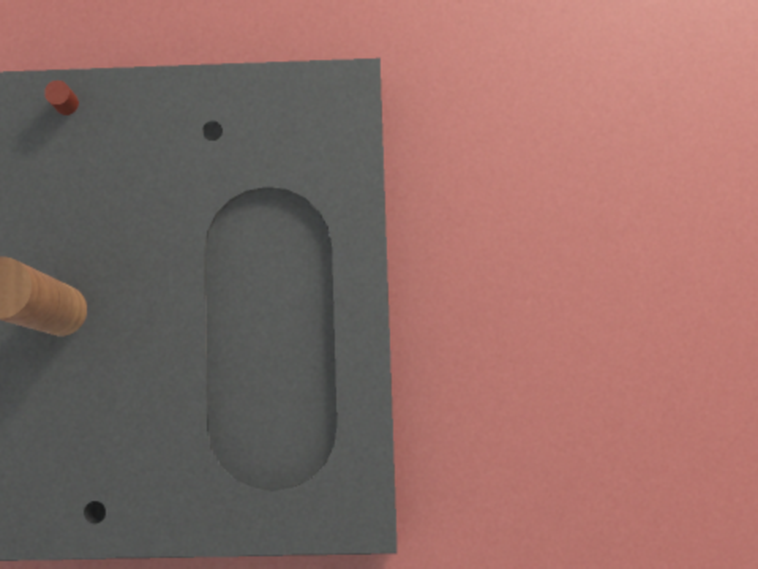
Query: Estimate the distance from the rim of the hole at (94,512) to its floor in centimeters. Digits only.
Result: 1
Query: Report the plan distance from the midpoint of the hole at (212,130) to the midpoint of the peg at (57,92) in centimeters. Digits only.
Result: 5
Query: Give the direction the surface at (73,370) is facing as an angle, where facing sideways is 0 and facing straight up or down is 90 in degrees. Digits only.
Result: 90
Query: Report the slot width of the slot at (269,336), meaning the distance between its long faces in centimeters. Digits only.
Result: 4
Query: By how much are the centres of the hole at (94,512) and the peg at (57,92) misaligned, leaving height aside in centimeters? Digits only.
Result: 13
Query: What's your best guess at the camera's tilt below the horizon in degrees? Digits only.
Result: 83
